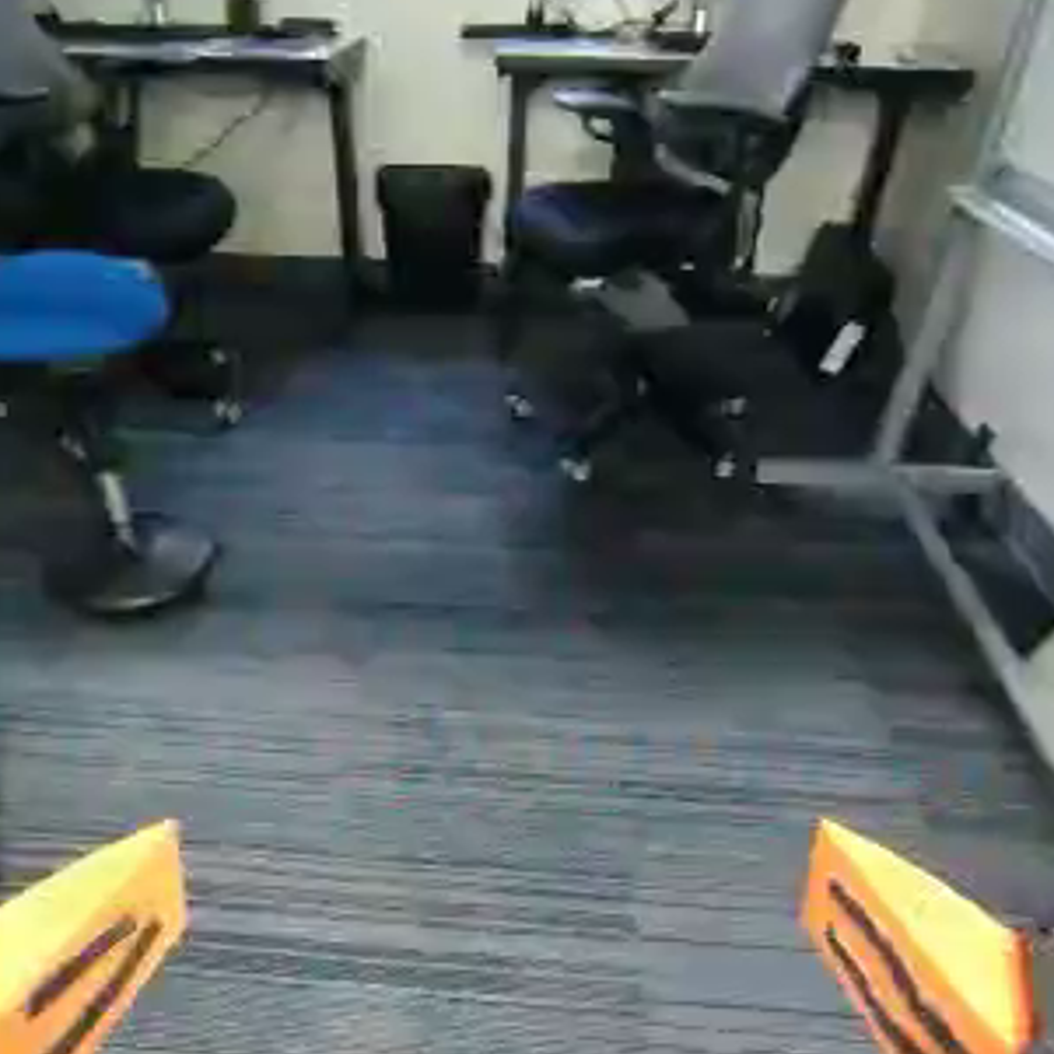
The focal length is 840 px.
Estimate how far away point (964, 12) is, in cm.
216.0
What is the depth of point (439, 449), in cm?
206.9
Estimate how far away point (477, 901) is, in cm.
113.2
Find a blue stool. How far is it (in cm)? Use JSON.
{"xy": [43, 323], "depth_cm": 123.2}
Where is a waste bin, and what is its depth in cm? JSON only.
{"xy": [432, 201], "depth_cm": 262.5}
